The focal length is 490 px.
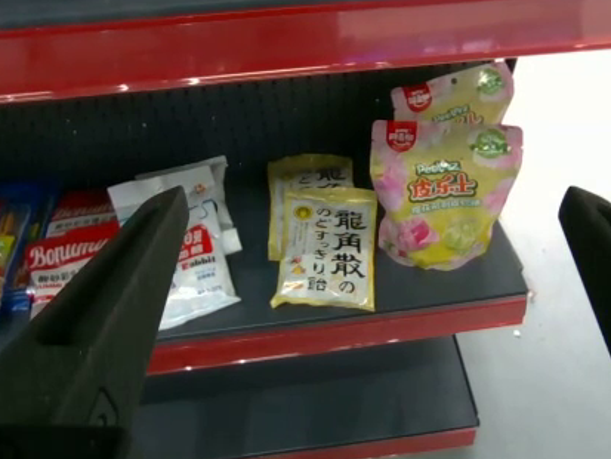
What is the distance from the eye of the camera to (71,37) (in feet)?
0.926

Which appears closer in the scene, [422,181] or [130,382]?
[130,382]

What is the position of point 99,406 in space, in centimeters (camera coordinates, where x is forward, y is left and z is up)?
(8.2, 3.3, -2.9)

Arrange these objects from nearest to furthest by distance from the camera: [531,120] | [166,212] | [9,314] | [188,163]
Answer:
[166,212]
[9,314]
[188,163]
[531,120]

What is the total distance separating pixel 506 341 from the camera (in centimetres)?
111.9

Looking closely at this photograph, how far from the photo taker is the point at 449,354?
985mm

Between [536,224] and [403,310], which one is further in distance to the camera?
[536,224]

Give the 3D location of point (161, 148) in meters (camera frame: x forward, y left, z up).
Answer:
(0.757, 0.217, 0.123)

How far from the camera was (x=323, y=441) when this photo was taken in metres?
0.916

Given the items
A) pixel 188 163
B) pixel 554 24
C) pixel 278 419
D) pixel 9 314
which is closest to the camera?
pixel 554 24

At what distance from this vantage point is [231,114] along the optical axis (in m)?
0.723

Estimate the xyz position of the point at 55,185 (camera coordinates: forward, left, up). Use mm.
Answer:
(777, 385, 68)

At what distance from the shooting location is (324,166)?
760mm

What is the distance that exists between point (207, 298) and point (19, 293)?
25.5cm

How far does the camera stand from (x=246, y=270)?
670 mm

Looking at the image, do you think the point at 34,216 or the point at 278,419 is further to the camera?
the point at 278,419

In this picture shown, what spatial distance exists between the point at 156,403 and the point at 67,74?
2.713 ft

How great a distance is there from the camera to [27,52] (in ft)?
0.935

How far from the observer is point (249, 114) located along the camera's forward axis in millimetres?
726

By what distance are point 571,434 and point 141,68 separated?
1.093 m

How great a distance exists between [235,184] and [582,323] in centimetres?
90.1

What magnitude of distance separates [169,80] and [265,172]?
1.615ft

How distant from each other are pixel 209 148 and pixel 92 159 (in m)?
0.176
